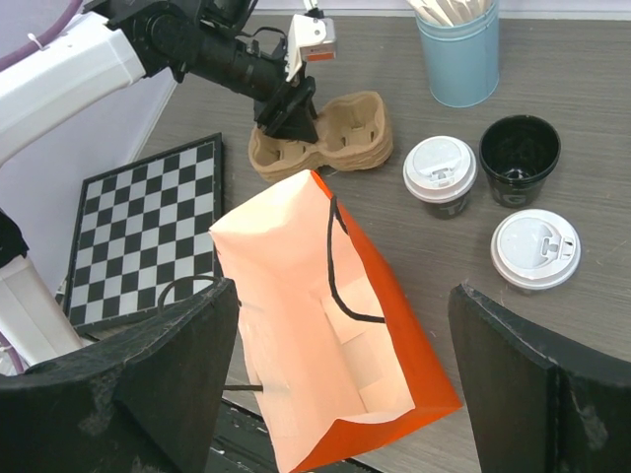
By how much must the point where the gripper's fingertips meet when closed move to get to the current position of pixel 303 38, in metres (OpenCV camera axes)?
(-0.022, -0.233, 0.314)

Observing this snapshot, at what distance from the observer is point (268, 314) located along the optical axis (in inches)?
14.97

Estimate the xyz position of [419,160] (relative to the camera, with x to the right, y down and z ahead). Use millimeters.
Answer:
(130, -95, 521)

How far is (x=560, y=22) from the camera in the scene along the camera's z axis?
63.2 centimetres

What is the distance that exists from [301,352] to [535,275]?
0.819 ft

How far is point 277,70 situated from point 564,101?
408 mm

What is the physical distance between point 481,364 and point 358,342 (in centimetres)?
47.1

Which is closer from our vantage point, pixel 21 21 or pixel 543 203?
pixel 543 203

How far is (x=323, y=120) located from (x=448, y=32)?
0.21m

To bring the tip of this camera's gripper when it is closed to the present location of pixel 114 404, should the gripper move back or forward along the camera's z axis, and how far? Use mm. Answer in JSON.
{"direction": "back", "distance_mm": 74}

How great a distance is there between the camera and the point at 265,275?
425mm

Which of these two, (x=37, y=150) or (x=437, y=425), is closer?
(x=437, y=425)

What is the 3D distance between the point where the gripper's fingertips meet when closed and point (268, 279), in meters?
0.28

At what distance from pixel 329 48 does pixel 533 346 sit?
1.470 feet

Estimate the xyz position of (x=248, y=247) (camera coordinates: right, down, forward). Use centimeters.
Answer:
(-6.0, 1.1, 40.0)

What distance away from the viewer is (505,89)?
626 mm

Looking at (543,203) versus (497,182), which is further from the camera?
(543,203)

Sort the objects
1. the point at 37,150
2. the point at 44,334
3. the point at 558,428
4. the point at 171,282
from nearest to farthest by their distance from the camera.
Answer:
the point at 558,428, the point at 44,334, the point at 171,282, the point at 37,150

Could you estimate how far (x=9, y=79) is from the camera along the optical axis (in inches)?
14.46

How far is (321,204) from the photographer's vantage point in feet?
1.29

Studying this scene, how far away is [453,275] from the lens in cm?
55.4

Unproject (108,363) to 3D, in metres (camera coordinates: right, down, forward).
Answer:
(-0.037, 0.023, 0.080)

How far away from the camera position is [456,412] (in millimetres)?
492

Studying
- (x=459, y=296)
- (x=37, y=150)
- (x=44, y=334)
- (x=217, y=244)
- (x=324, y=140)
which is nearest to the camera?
(x=459, y=296)

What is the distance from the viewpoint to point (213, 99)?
0.86 m

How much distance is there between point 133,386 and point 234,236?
1.026ft

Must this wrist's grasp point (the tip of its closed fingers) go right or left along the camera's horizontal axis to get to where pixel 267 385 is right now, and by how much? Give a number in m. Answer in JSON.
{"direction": "left", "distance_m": 0.045}
